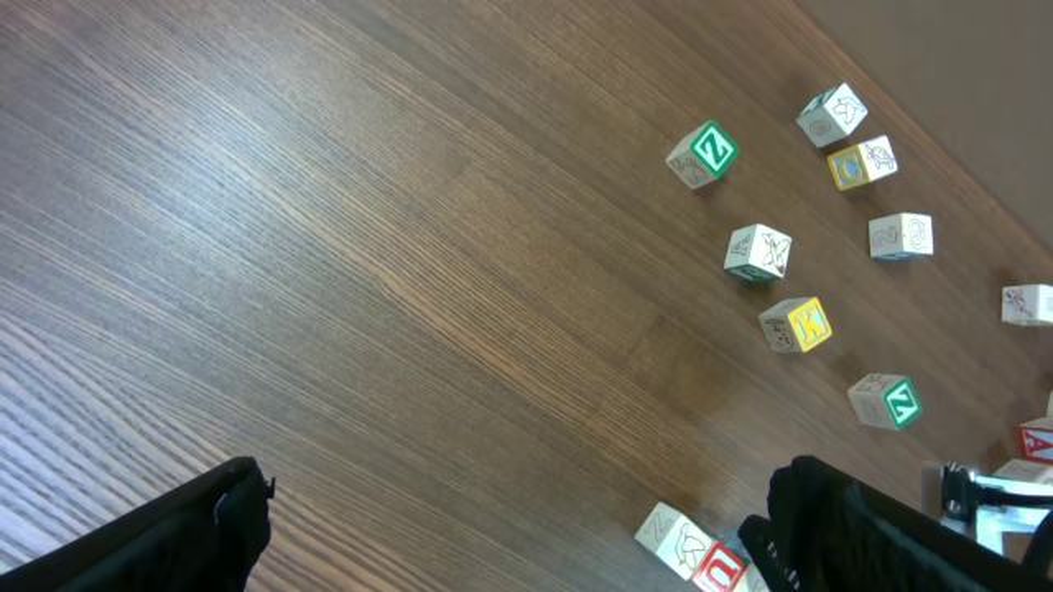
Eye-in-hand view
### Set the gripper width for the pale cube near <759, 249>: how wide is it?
approx. 1.6 inches

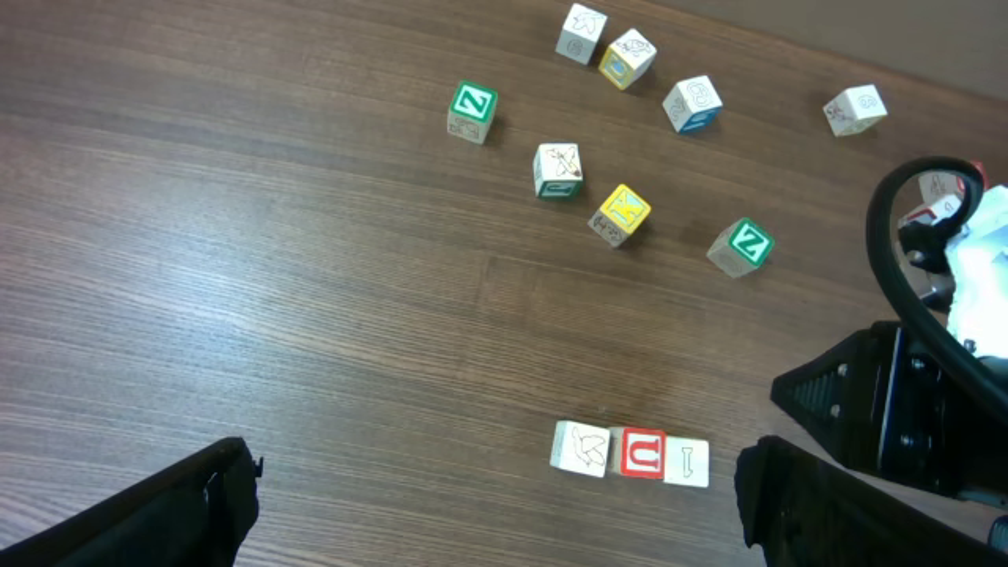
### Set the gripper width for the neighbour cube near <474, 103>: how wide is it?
approx. 1.3 inches

